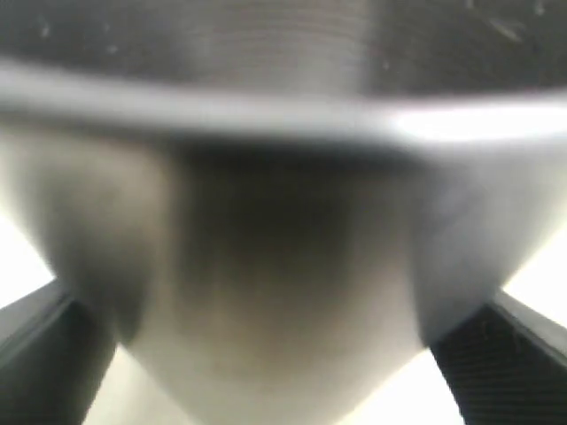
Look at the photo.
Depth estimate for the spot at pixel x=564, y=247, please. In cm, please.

20.3 cm from the camera.

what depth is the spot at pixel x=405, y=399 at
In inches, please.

Depth: 6.2 in.

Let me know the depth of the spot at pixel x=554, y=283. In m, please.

Around 0.191 m.

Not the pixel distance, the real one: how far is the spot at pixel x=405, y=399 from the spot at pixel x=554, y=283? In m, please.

About 0.088 m.

